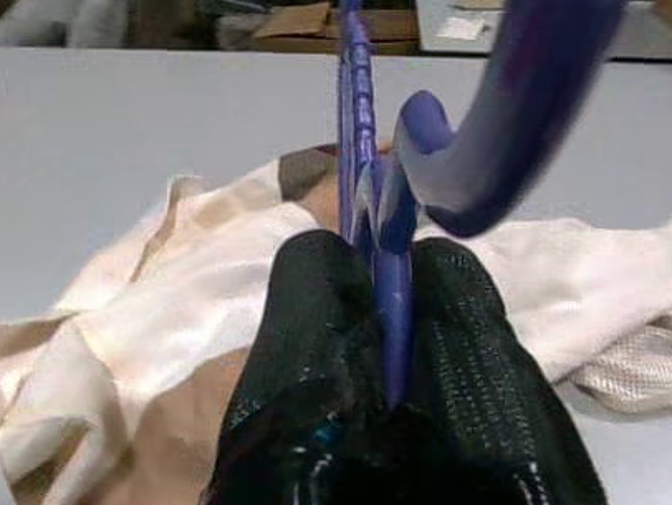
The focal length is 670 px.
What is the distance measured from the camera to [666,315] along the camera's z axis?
1.155 ft

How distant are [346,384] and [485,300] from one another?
0.022 m

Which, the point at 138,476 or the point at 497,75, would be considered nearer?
the point at 497,75

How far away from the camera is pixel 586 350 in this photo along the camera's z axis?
13.14 inches

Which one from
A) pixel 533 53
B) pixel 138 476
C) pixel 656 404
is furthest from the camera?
pixel 656 404

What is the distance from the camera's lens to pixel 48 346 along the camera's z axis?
11.49 inches

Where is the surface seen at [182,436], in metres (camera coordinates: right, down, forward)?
(-0.060, 0.071, 0.266)

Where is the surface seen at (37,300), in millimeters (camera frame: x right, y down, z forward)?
(-179, 29, 405)

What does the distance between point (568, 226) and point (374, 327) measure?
1.254ft

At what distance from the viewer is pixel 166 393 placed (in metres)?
0.281

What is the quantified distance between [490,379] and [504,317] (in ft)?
0.041

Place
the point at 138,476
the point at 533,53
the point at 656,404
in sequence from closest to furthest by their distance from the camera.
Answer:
the point at 533,53 → the point at 138,476 → the point at 656,404

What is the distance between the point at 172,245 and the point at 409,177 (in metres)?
0.350

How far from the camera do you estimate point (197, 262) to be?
1.173 ft

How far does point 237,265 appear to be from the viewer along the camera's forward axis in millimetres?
350

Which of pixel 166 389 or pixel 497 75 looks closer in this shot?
pixel 497 75

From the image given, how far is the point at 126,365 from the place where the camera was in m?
0.287

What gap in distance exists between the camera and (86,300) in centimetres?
36.4

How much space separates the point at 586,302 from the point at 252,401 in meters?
0.317

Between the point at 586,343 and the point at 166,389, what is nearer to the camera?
the point at 166,389

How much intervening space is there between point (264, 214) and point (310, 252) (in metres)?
0.315

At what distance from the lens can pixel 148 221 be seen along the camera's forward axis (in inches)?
16.36

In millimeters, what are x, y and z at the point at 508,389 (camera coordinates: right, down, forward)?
(16, 13, 66)
